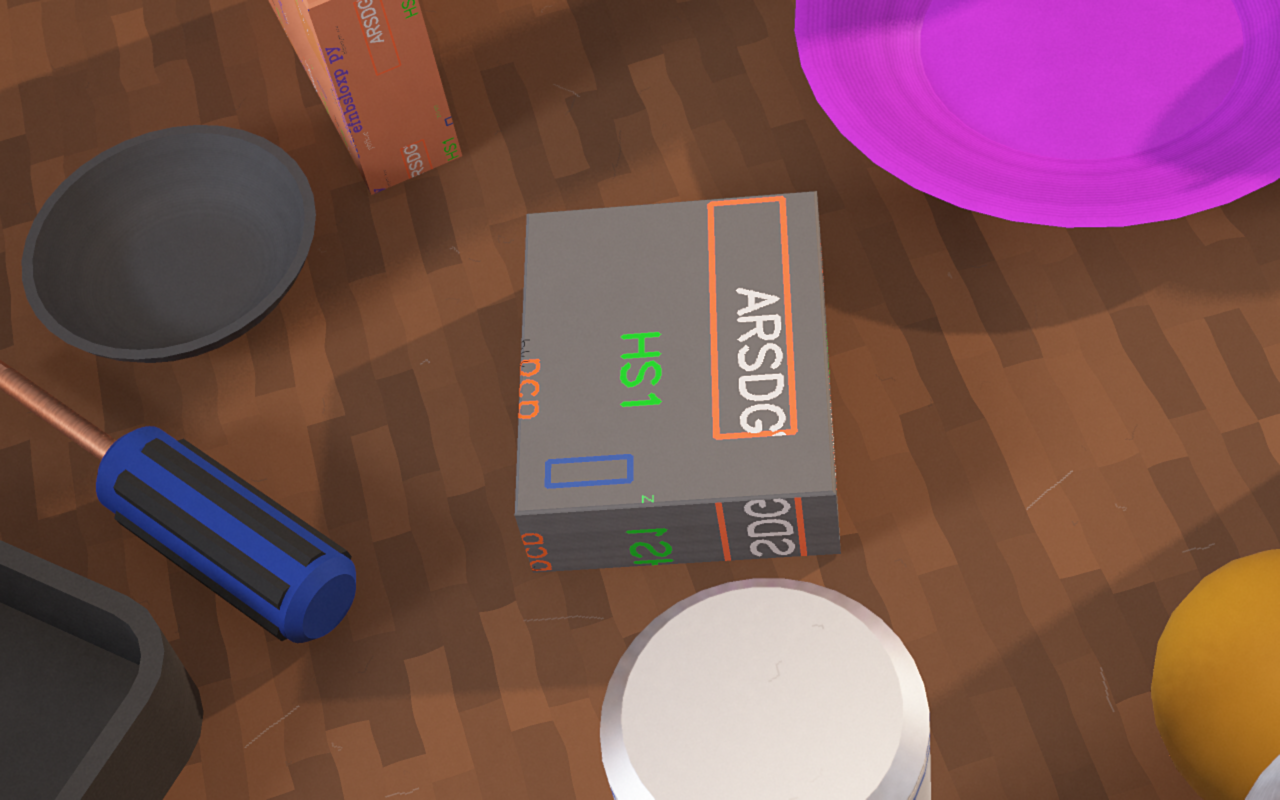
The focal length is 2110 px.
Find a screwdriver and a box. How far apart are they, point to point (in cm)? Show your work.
Screwdriver: at (209, 522), depth ≈ 50.3 cm
Box: at (675, 385), depth ≈ 50.5 cm
Offset across the image ≈ 11.6 cm
Depth offset = 50.5 − 50.3 = 0.2 cm
Straight-line distance = √(offset across the image² + depth offset²) = √(11.6² + 0.2²) = 11.6 cm
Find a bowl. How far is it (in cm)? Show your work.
Position in the image: (169, 244)
Edges: (26, 297), (312, 193)
Apparent size = √((312 − 26)² + (297 − 193)²) = 304 px
Actual size ≈ 8.0 cm
Depth = focal length × actual size / apparent size = 2110 × 8.0 / 304 = 55.5 cm
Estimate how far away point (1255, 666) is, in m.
0.418
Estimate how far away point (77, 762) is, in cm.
49.4
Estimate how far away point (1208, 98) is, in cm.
56.7
